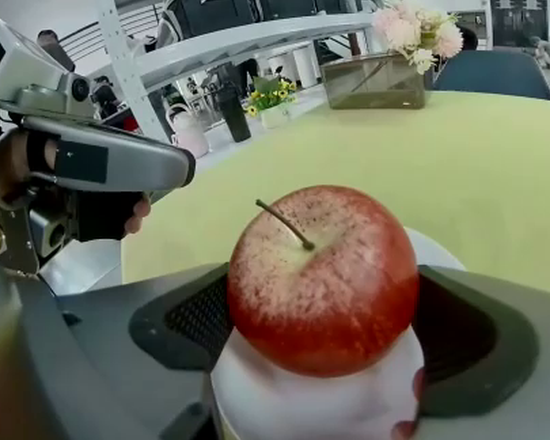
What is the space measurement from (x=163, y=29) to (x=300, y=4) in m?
0.544

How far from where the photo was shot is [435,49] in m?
0.174

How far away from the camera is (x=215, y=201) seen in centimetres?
28.7

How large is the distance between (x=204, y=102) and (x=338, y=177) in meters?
5.721

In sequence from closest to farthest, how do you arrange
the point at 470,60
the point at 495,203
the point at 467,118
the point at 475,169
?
1. the point at 495,203
2. the point at 475,169
3. the point at 467,118
4. the point at 470,60

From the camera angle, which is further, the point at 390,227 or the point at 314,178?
the point at 314,178

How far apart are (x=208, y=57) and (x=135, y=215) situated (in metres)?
0.674

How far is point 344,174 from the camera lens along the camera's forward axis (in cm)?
22.3

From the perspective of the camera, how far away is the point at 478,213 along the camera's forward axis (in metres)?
0.117

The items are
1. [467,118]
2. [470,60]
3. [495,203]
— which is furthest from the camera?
[470,60]

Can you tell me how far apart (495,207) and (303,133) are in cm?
31.3

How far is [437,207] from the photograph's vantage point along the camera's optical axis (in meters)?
0.140

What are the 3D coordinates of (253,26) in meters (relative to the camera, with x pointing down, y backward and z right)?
(-0.577, -0.463, -0.101)

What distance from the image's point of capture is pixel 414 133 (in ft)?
0.727

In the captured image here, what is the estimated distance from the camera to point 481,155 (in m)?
0.146

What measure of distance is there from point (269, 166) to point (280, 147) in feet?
0.194

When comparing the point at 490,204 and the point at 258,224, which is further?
the point at 490,204

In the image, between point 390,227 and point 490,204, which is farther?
point 490,204

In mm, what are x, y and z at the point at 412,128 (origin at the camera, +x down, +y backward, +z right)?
(-128, -233, 198)

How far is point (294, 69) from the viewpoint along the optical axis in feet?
11.316

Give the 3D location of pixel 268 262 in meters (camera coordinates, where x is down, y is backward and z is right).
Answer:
(0.014, -0.072, -0.002)

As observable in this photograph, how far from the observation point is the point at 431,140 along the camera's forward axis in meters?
0.198

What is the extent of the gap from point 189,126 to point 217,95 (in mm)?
163
